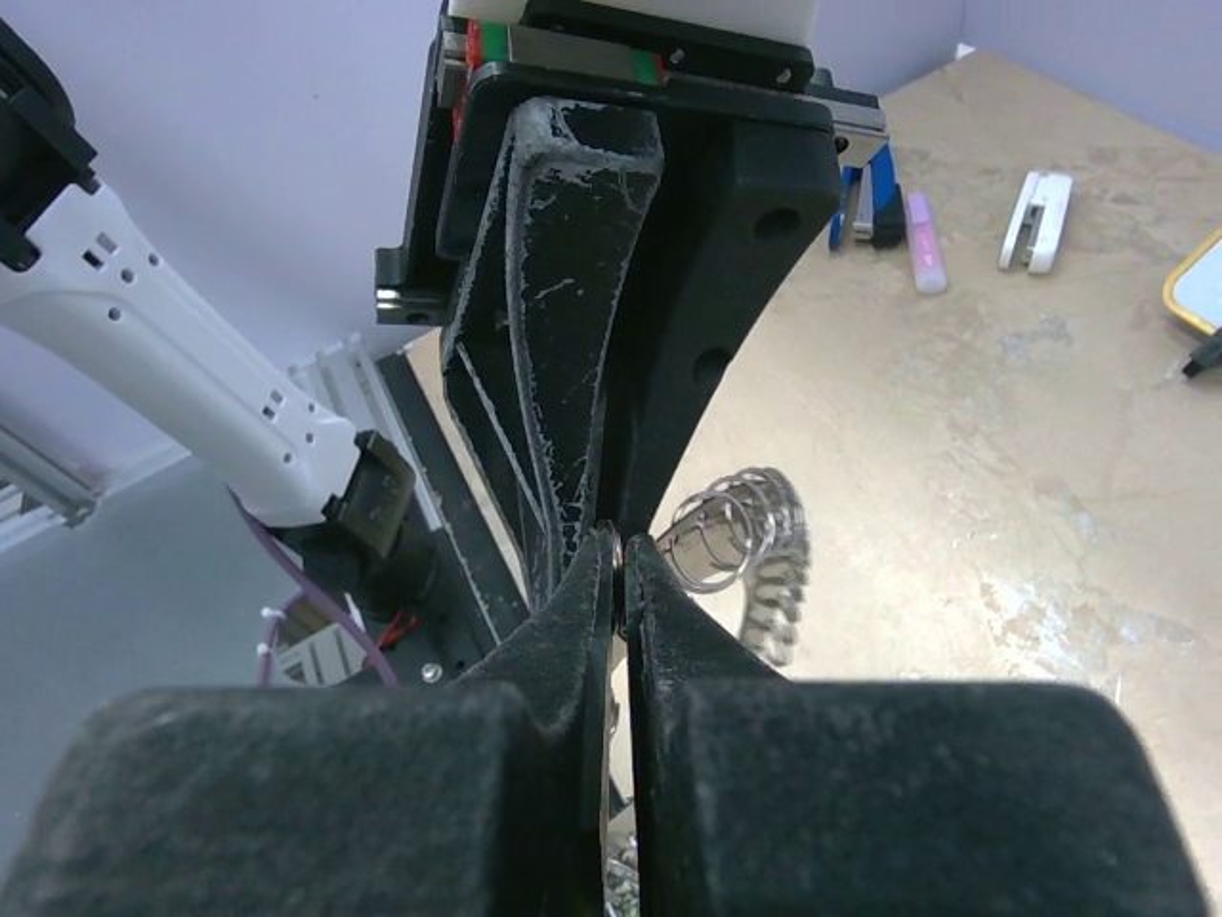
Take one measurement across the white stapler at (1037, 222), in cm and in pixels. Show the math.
True size ~ 4.0 cm
Edges: (1012, 216), (1062, 228)
Size in pixels = sqrt((1062 - 1012)**2 + (228 - 216)**2) = 51 px
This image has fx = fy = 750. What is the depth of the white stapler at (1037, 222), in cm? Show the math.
Depth = focal length * true size / size in pixels = 750 * 4.0 / 51 = 58.8 cm
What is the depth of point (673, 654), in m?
0.085
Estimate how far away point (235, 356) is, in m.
0.376
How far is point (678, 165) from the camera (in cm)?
12.5
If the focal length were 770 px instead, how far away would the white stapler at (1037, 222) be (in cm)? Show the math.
Depth = focal length * true size / size in pixels = 770 * 4.0 / 51 = 60.4 cm
